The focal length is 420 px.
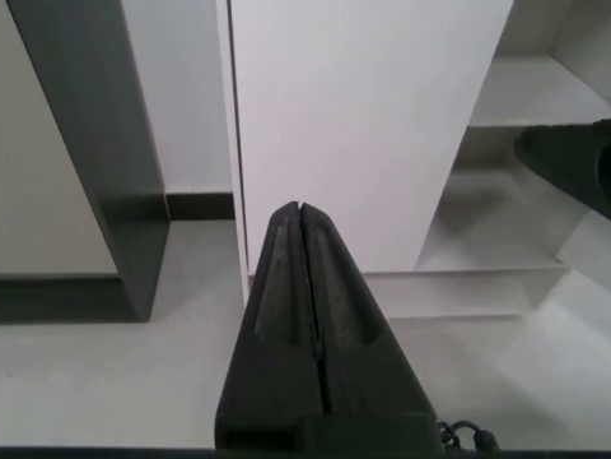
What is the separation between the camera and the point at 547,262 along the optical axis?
0.600 metres

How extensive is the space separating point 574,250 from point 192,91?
580 mm

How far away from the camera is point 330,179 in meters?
0.454

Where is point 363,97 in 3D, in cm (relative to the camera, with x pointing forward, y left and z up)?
(38.9, -5.2, 12.1)

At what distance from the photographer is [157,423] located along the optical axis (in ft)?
1.766

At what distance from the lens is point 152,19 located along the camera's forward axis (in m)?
0.553

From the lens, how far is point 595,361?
0.655 m

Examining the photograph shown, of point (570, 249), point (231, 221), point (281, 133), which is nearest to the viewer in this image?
point (281, 133)

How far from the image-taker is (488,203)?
67.2 centimetres

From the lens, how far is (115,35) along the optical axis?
518 mm

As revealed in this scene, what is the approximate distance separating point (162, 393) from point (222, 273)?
222mm

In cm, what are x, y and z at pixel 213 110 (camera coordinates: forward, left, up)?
(65.7, 14.8, 19.0)

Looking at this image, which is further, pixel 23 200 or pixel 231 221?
pixel 231 221

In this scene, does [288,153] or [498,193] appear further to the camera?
[498,193]

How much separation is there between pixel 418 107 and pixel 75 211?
38.8 cm

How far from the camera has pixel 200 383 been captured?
0.581m

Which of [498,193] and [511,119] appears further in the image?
[498,193]

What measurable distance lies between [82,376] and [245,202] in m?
0.369

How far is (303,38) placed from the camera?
1.141 ft

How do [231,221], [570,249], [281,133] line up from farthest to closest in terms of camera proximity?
1. [231,221]
2. [570,249]
3. [281,133]

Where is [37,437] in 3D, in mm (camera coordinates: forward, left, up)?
(514, 356, -277)

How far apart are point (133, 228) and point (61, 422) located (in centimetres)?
28.0

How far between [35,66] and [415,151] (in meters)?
0.366
